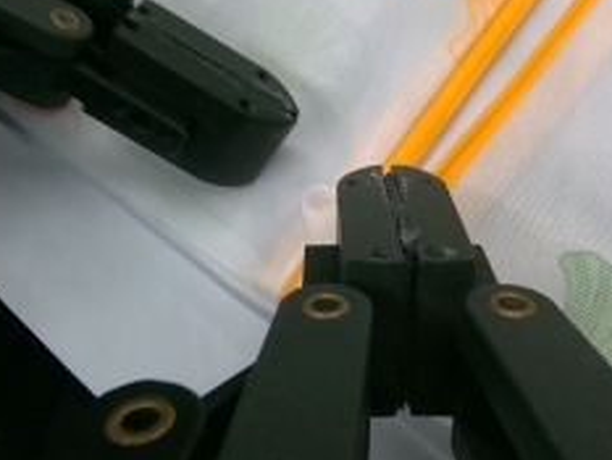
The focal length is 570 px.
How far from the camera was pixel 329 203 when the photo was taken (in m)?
0.13

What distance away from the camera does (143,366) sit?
12.6cm

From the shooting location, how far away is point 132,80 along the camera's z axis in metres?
0.12

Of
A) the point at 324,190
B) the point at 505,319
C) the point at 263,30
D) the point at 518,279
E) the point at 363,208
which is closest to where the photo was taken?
the point at 505,319

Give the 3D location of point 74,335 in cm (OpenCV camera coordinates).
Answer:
(-5.1, 2.3, 13.3)

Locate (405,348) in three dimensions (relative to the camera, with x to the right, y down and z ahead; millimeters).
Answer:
(14, 16, 79)

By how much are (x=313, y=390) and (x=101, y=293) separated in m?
0.09

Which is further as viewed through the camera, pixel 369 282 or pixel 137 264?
pixel 137 264

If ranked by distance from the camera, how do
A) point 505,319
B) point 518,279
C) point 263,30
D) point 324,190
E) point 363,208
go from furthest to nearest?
point 263,30, point 324,190, point 518,279, point 363,208, point 505,319

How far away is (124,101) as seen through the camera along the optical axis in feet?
0.38

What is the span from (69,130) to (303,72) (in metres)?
0.07

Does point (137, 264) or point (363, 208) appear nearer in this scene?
point (363, 208)

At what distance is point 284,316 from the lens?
0.07 metres

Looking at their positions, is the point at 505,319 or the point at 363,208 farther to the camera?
the point at 363,208

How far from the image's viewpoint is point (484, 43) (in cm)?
13.4

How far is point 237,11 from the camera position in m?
0.16

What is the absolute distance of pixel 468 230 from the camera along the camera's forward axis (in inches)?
4.59

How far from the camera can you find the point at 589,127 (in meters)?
0.12

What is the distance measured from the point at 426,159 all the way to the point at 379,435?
5.9cm

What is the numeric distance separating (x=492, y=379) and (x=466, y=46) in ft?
0.32

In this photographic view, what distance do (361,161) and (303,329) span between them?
2.78 inches

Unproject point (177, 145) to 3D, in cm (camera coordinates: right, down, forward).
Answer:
(-2.7, -1.8, 12.2)

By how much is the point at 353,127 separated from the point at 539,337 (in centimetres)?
8.2
